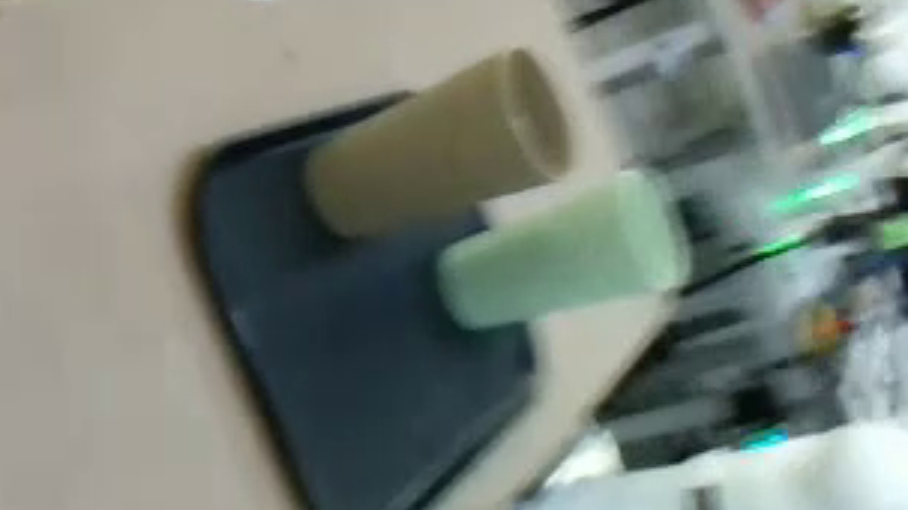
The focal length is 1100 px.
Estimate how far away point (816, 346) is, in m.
2.359
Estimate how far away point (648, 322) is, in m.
1.132
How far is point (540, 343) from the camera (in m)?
0.903
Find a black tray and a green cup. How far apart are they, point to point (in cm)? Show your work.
Black tray: pixel (379, 394), depth ≈ 70.1 cm
Green cup: pixel (612, 241), depth ≈ 70.6 cm
Difference across the image ≈ 18.5 cm
Depth difference = 70.6 - 70.1 = 0.5 cm
Total distance = √(difference across the image² + depth difference²) = √(18.5² + 0.5²) = 18.5 cm
